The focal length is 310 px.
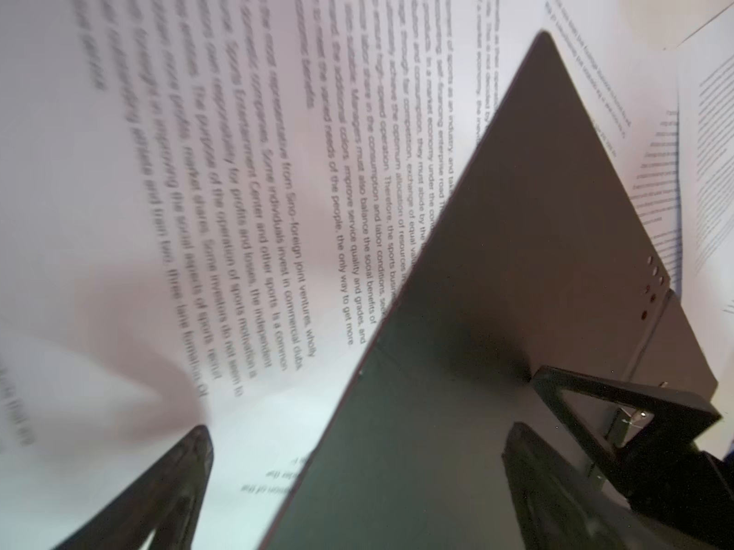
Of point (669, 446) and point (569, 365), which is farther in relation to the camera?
point (569, 365)

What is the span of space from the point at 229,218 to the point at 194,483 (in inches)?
2.83

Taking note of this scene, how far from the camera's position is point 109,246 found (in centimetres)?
8.2

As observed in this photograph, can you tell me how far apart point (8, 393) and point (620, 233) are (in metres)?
0.309

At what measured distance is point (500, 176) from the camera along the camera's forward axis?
0.496 feet

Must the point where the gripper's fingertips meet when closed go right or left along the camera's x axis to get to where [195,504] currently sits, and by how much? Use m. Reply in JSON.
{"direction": "left", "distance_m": 0.044}

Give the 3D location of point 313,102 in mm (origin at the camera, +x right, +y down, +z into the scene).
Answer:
(-18, -54, 102)

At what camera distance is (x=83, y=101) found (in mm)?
74

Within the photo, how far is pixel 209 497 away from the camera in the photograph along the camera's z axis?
110 mm

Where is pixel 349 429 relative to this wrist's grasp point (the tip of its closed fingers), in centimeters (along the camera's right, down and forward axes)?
(-0.3, 1.3, 4.1)

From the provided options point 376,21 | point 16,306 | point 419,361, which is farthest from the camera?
point 419,361

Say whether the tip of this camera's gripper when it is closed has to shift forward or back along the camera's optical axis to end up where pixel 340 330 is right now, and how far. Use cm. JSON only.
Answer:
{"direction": "forward", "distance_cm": 2.9}

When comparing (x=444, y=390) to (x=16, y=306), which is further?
(x=444, y=390)

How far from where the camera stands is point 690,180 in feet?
0.851

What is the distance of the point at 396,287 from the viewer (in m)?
0.134

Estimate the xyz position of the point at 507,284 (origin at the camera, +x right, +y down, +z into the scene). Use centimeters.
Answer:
(7.6, 0.5, 17.0)

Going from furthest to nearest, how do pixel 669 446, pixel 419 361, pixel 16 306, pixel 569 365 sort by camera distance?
pixel 569 365 → pixel 669 446 → pixel 419 361 → pixel 16 306

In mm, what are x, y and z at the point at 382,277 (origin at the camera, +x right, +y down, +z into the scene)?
(6, 1, 129)

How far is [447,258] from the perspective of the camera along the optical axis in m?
0.144

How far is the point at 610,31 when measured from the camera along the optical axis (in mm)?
173

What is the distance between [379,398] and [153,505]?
0.296 ft

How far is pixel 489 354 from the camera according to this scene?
174mm

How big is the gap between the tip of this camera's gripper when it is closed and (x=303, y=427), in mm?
37

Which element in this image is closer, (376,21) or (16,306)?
(16,306)

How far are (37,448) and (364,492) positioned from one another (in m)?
0.122

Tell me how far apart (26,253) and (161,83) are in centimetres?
5.4
